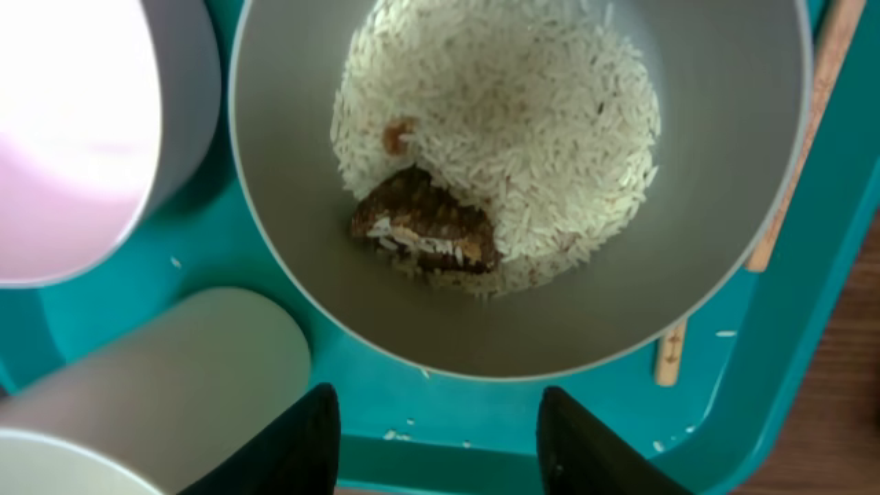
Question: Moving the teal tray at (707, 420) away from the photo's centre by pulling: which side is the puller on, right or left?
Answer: right

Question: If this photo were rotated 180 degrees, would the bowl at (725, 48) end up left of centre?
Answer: yes

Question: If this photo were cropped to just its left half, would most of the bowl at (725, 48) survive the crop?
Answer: no

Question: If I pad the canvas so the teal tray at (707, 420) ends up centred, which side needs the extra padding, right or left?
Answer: right

